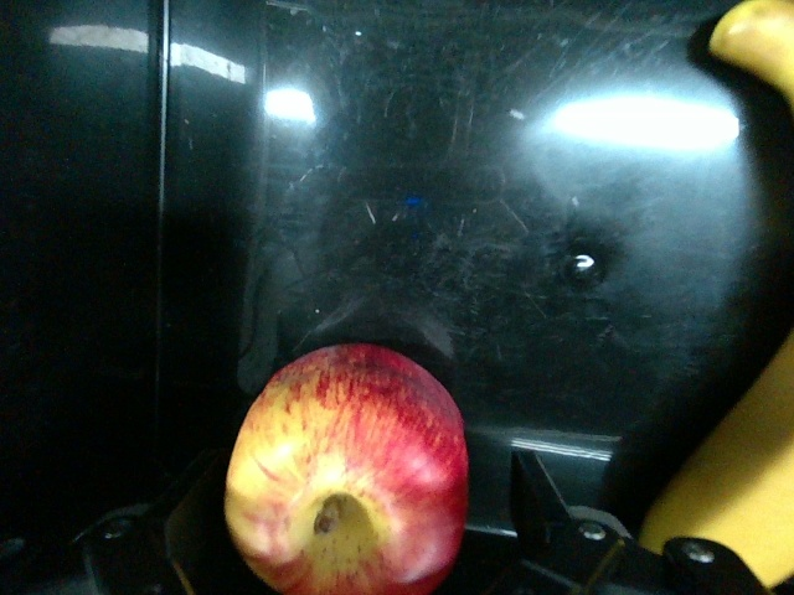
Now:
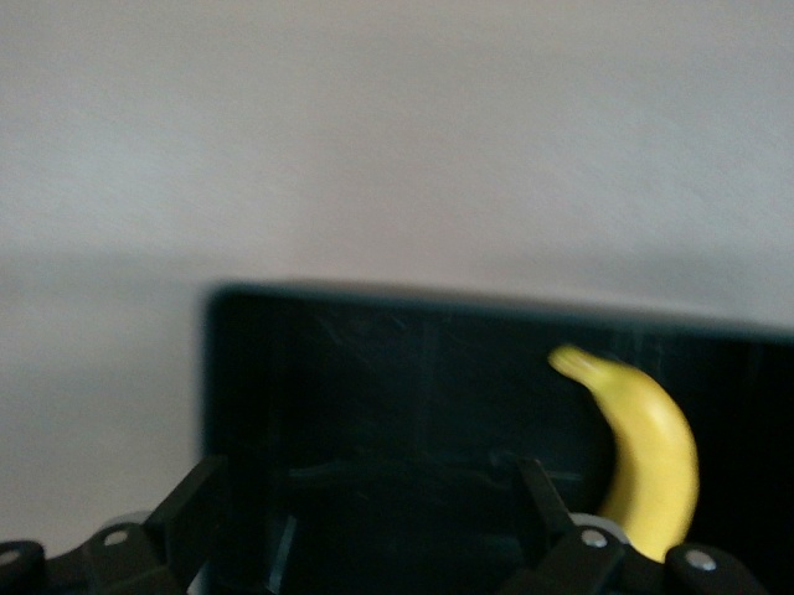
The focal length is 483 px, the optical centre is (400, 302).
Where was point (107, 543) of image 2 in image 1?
on the gripper
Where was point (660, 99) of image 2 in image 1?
out of view
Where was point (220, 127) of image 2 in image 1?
out of view
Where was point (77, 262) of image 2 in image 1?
out of view
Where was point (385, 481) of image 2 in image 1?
[354, 287]
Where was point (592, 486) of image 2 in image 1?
[750, 321]
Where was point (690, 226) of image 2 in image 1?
out of view
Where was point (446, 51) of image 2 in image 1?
out of view
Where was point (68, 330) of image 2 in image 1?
out of view
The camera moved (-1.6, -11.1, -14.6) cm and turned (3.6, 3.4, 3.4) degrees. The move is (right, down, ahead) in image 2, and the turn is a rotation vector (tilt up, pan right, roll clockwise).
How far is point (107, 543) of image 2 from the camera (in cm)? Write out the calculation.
Match in image 1: it moves with the camera, so can't triangulate
Depth: about 10.2 cm
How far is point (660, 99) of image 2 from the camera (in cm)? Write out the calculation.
Match in image 1: out of view, so can't triangulate
Depth: about 27.7 cm
